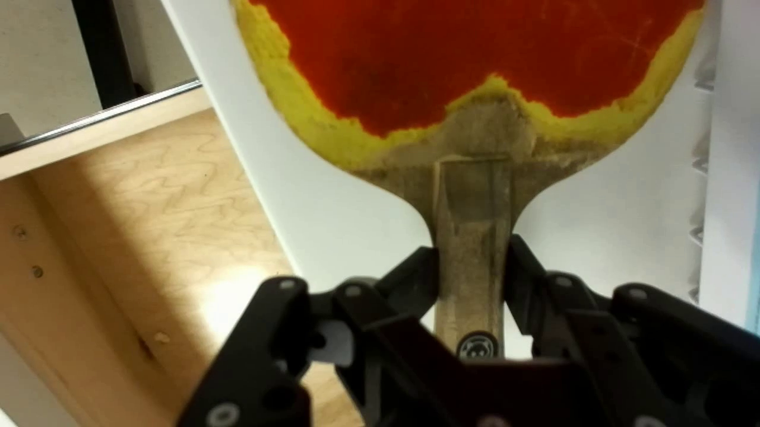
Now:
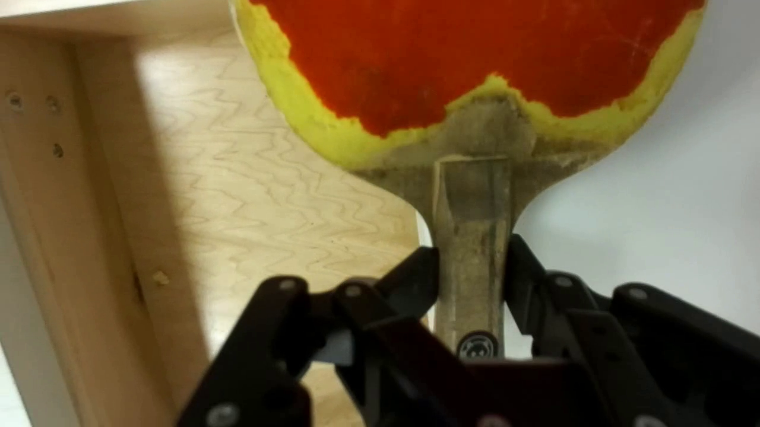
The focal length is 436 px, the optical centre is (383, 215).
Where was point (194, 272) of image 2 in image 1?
[188, 328]
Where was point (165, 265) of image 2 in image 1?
[162, 327]
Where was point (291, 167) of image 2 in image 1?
[246, 230]
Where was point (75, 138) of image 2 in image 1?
[50, 251]
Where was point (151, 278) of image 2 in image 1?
[154, 339]
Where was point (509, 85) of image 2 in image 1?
moved
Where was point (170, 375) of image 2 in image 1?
hidden
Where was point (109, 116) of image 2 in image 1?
[76, 218]
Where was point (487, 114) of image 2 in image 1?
moved
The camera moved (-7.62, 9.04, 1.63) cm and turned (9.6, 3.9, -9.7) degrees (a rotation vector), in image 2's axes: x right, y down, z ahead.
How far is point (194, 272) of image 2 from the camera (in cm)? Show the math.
In image 1: (188, 328)
Lens distortion: small
Without the rotation = (188, 328) rotated by (-9.6, -3.9, 9.7) degrees = (115, 374)
Parallax in y = 374 - 272 = 102 px
Pixels from centre = 374 - 215 = 159 px
Depth = (focal length * move down - pixels from centre * move ahead) / parallax = (436 * 9.04 - 159 * 1.63) / 102 = (3941.44 - 259.17) / 102 = 3682.27 / 102 = 36.1 cm
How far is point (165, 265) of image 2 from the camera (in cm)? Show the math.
In image 1: (162, 327)
Lens distortion: small
Without the rotation = (162, 327) rotated by (-9.6, -3.9, 9.7) degrees = (86, 369)
Parallax in y = 369 - 265 = 104 px
Pixels from centre = 369 - 215 = 154 px
Depth = (focal length * move down - pixels from centre * move ahead) / parallax = (436 * 9.04 - 154 * 1.63) / 104 = (3941.44 - 251.02) / 104 = 3690.42 / 104 = 35.5 cm
